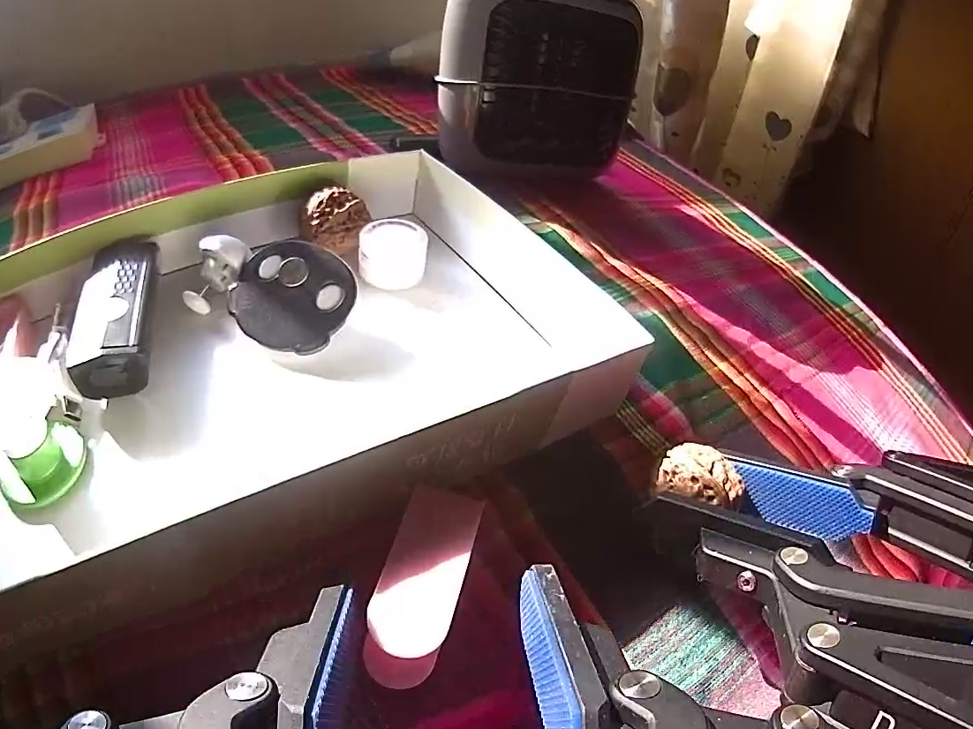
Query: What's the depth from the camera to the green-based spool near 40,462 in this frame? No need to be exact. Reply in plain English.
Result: It's about 13 cm away.
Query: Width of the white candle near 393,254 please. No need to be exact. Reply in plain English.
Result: Something like 3 cm.
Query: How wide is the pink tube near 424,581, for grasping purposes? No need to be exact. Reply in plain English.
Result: The pink tube near 424,581: about 2 cm.
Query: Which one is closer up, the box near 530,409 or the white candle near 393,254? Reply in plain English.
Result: I'd say the box.
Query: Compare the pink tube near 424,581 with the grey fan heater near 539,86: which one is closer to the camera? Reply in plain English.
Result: That would be the pink tube.
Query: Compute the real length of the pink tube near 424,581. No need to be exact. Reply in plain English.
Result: It measures roughly 5 cm.
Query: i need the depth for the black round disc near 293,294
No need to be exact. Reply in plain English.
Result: Looks like 18 cm.
